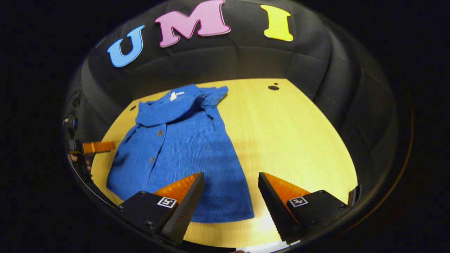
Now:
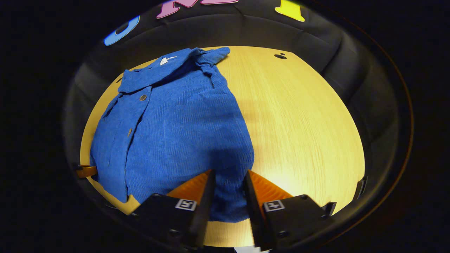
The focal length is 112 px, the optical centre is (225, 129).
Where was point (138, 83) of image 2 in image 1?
[154, 118]
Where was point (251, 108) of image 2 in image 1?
[242, 145]
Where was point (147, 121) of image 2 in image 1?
[165, 153]
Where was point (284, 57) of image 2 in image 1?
[277, 87]
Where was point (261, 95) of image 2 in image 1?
[251, 133]
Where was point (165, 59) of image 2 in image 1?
[174, 94]
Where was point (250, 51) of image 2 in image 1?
[247, 86]
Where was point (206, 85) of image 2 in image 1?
[209, 127]
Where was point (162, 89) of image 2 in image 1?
[176, 127]
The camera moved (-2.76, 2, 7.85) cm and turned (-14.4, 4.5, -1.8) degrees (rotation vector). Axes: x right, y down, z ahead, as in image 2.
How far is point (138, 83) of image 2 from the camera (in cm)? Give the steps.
In image 1: (154, 118)
Lens distortion: too large to triangulate
Estimated depth ≈ 24.4 cm
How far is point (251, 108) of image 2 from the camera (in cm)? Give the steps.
In image 1: (242, 145)
Lens distortion: small
Without the rotation = (242, 145) rotated by (14.4, -4.5, 1.8) degrees = (233, 117)
Shift in x = 233 − 251 = -18 px
Pixels from centre = 233 − 225 = 8 px
Depth = (focal length × move right − pixels from centre × move ahead) / shift = (112 × (-2.76) − 8 × 7.85) / (-18) = (-309.12 − 62.8) / (-18) = -371.92 / (-18) = 20.7 cm
